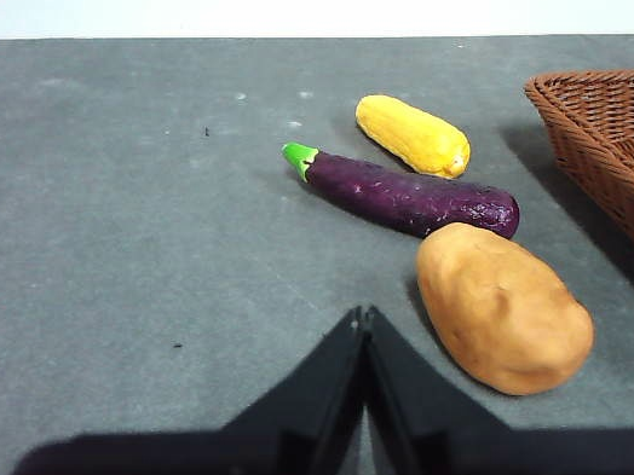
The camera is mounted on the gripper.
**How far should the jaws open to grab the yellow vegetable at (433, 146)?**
Roughly 4.3 centimetres

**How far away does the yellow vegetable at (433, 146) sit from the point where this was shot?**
Roughly 40.8 centimetres

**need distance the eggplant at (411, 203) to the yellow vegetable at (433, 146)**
Roughly 7.7 centimetres

